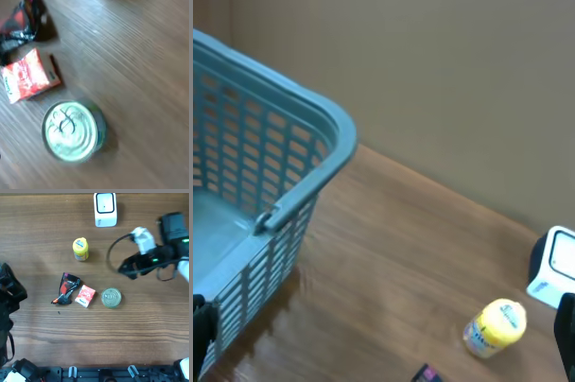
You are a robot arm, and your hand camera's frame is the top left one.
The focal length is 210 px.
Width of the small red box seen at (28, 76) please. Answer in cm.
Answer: I'd say 5.4 centimeters.
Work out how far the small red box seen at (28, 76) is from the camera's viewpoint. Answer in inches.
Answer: That's 10.9 inches.
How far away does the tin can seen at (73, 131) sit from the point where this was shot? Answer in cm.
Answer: Approximately 24.2 centimeters.
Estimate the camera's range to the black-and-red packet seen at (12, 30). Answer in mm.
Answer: The black-and-red packet seen at (12, 30) sits about 296 millimeters away.
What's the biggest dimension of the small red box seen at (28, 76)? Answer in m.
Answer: Approximately 0.076 meters.
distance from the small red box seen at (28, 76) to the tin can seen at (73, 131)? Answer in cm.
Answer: Best guess: 9.6 centimeters.
